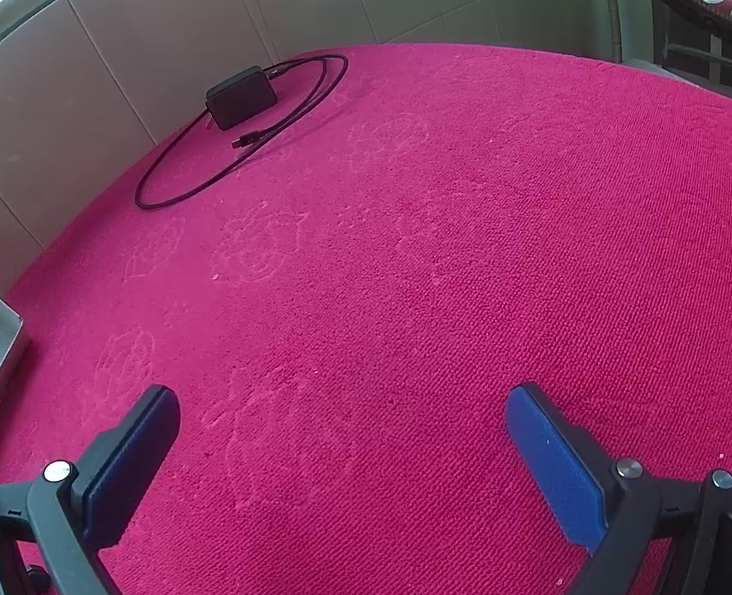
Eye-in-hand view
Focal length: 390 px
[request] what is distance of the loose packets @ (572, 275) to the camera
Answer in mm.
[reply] I don't see the loose packets anywhere in the frame.
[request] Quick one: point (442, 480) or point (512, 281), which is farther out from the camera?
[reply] Point (512, 281).
